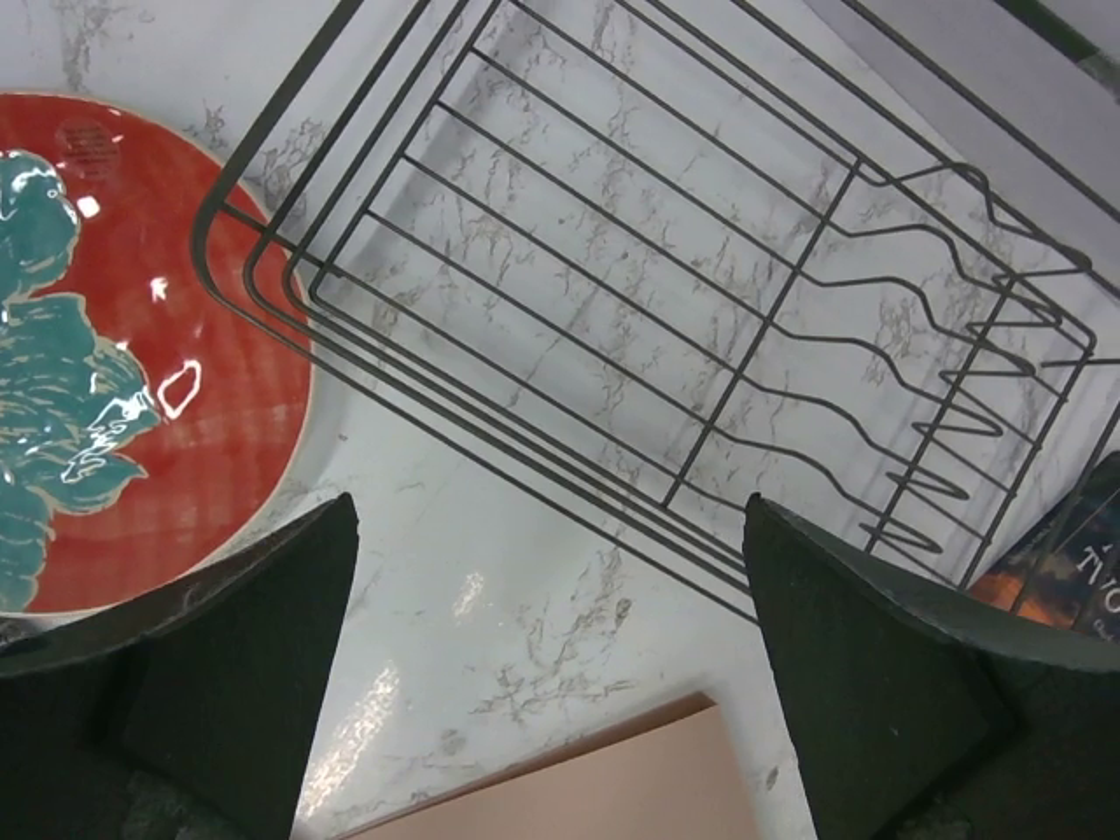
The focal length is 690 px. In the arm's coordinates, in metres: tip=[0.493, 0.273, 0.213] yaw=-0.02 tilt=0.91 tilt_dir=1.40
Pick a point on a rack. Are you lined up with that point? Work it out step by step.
Rack: at (592, 237)
Spot straight below the gripper: (475, 476)
Offset right in the image ≈ 0.059 m
Offset up in the image ≈ 0.121 m
Image right, in the arm's axes = (cos(yaw), sin(yaw)) = (cos(-0.02), sin(-0.02)) = (1.000, -0.020)
Image up, in the arm's axes = (-sin(yaw), cos(yaw)) = (0.020, 1.000)
Move = offset right × image right + offset up × image up = 0.059 × (1.000, -0.020) + 0.121 × (0.020, 1.000) = (0.061, 0.120) m
Goal = tip + move = (0.493, 0.273) + (0.061, 0.120) = (0.554, 0.393) m
Length of the move = √(0.061² + 0.120²) = 0.135 m
Lined up (within 0.02 m)? 0.135 ≥ 0.02, so no
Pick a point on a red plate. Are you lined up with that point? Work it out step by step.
Red plate: at (228, 385)
Spot straight below the gripper: (475, 476)
Offset right in the image ≈ -0.112 m
Offset up in the image ≈ 0.043 m
Image right, in the arm's axes = (cos(yaw), sin(yaw)) = (cos(-0.02), sin(-0.02)) = (1.000, -0.020)
Image up, in the arm's axes = (-sin(yaw), cos(yaw)) = (0.020, 1.000)
Move = offset right × image right + offset up × image up = -0.112 × (1.000, -0.020) + 0.043 × (0.020, 1.000) = (-0.111, 0.045) m
Goal = tip + move = (0.493, 0.273) + (-0.111, 0.045) = (0.382, 0.318) m
Length of the move = √((-0.111)² + 0.045²) = 0.120 m
Lined up (within 0.02 m)? 0.120 ≥ 0.02, so no
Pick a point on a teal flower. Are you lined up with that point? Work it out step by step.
Teal flower: at (76, 401)
Spot straight below the gripper: (475, 476)
Offset right in the image ≈ -0.176 m
Offset up in the image ≈ 0.035 m
Image right, in the arm's axes = (cos(yaw), sin(yaw)) = (cos(-0.02), sin(-0.02)) = (1.000, -0.020)
Image up, in the arm's axes = (-sin(yaw), cos(yaw)) = (0.020, 1.000)
Move = offset right × image right + offset up × image up = -0.176 × (1.000, -0.020) + 0.035 × (0.020, 1.000) = (-0.175, 0.039) m
Goal = tip + move = (0.493, 0.273) + (-0.175, 0.039) = (0.318, 0.312) m
Length of the move = √((-0.175)² + 0.039²) = 0.179 m
Lined up (within 0.02 m)? 0.179 ≥ 0.02, so no
